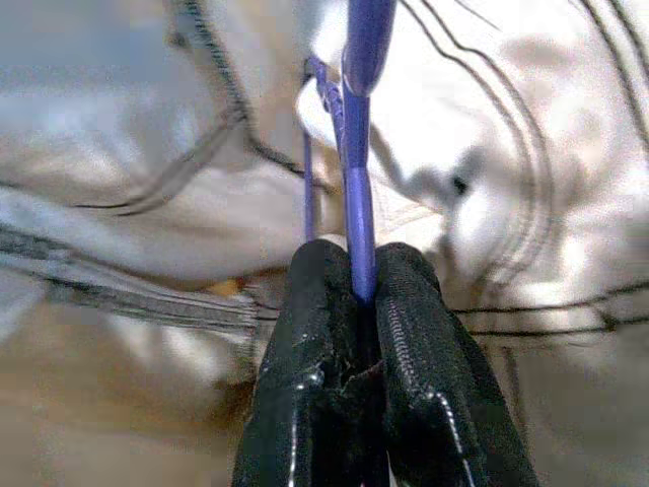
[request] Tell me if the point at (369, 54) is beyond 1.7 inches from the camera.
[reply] yes
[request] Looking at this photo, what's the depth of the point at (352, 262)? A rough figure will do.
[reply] That's 8 centimeters.
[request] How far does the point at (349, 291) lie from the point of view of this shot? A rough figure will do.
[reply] The depth is 8 centimeters.
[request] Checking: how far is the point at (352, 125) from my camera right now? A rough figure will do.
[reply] About 8 centimeters.
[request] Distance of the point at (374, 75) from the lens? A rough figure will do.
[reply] Around 7 centimeters.
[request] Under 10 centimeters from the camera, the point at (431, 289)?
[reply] yes
